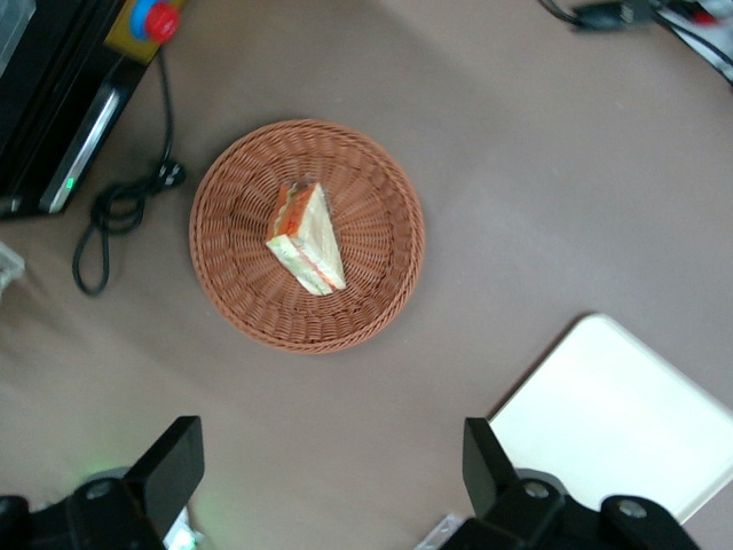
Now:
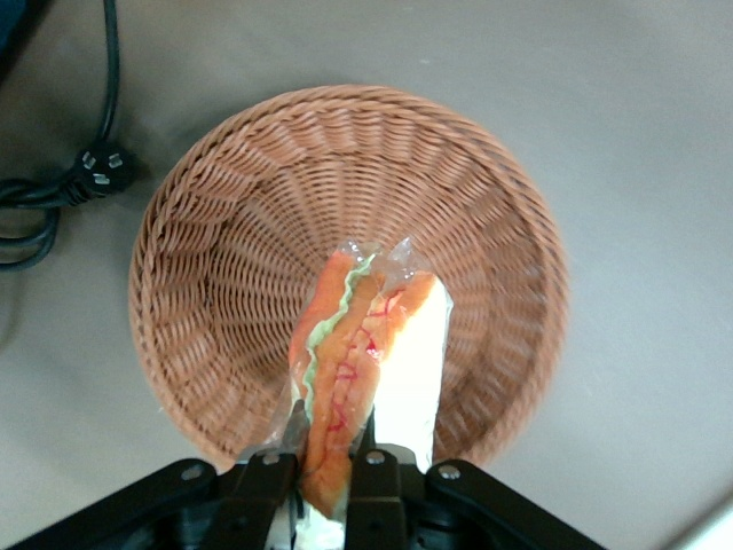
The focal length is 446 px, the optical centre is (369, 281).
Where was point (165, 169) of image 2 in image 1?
[202, 171]
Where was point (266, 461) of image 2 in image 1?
on the gripper
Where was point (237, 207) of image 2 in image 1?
[243, 189]
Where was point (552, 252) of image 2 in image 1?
[410, 197]
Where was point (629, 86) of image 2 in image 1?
[454, 102]
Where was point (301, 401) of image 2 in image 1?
moved
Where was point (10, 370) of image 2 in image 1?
[121, 296]
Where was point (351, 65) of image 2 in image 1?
[298, 105]
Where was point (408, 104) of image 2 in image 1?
[325, 127]
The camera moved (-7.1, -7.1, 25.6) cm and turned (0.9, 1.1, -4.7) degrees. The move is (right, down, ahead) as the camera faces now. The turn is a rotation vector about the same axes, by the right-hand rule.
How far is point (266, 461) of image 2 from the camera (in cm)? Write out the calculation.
Match in image 1: it moves with the camera, so can't triangulate
Depth ≈ 11.5 cm
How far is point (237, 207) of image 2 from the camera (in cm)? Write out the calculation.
Match in image 1: (243, 189)
Lens distortion: small
With the camera's turn undone = (243, 189) rotated by (-0.9, -1.1, 4.7) degrees = (242, 185)
Disparity in y = 185 - 207 = -22 px
Pixels from centre = 185 - 281 = -96 px
Depth = (focal length · move down - pixels from centre · move ahead) / disparity = (446 · (-7.1) - (-96) · 25.6) / (-22) = (-3166.6 - (-2457.6)) / (-22) = -709 / (-22) = 32.2 cm
